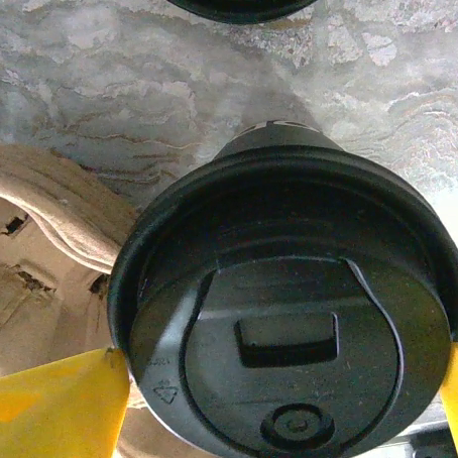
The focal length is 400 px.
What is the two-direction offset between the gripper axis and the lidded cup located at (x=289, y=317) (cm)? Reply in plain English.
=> The in-plane displacement between the gripper axis and the lidded cup located at (x=289, y=317) amounts to 0.1 centimeters right and 2.0 centimeters up.
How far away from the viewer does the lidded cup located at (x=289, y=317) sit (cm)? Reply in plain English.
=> By my estimate, the lidded cup located at (x=289, y=317) is 7.9 centimeters from the camera.
